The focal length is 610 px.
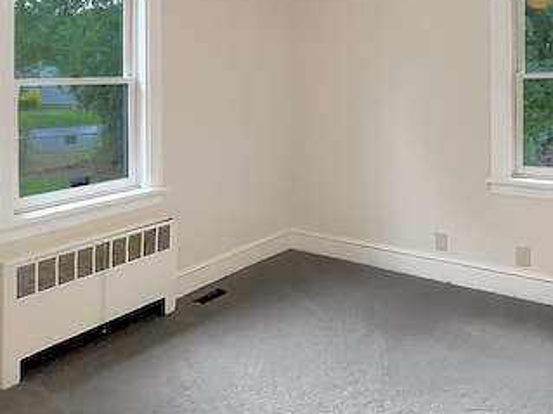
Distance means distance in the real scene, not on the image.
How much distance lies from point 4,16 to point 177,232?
5.37 feet

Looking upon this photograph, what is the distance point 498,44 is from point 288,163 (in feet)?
6.18

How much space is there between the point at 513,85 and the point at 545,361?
1762 mm

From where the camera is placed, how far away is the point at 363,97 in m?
4.54

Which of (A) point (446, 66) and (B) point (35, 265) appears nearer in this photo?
(B) point (35, 265)

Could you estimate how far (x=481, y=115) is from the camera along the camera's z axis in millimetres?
3977

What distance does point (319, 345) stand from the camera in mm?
3305

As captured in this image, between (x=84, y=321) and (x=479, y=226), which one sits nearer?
(x=84, y=321)

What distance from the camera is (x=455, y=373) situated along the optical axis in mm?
2969

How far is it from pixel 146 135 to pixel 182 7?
34.5 inches

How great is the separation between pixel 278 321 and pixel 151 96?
1.55 m

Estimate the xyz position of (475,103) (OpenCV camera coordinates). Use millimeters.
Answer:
(1312, -686, 3986)

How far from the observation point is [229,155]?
4.38 meters

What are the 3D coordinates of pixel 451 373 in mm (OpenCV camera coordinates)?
(851, 807, 2969)

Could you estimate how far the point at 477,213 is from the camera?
13.4 feet

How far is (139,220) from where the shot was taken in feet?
11.9

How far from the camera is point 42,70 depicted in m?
3.16

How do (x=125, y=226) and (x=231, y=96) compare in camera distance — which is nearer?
(x=125, y=226)

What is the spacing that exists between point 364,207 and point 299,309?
1191 millimetres

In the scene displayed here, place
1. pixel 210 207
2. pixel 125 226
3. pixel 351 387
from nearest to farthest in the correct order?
pixel 351 387 < pixel 125 226 < pixel 210 207

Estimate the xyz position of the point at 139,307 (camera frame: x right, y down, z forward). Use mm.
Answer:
(-795, 583, 3546)

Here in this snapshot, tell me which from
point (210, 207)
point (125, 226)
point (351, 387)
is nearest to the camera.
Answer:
point (351, 387)

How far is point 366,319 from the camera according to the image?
365 cm
